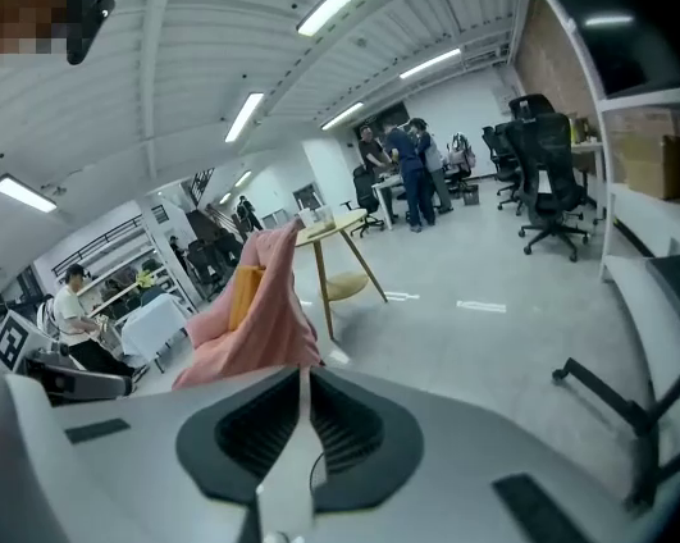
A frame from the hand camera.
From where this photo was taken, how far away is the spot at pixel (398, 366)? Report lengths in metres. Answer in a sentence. The z-distance from the camera to the spot at pixel (398, 366) is 0.964 metres.
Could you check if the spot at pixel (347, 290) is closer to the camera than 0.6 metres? no
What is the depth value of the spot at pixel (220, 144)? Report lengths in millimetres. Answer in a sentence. The distance from the camera to the spot at pixel (220, 144) is 3140 millimetres.
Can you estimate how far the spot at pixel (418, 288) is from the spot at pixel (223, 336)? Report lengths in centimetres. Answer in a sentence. A straight line from the spot at pixel (223, 336) to the spot at pixel (418, 288) would be 141.2 centimetres long.
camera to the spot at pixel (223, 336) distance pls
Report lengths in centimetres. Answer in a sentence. The z-distance from the camera to the spot at pixel (223, 336) is 87.3 centimetres.
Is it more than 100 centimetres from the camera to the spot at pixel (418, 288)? yes
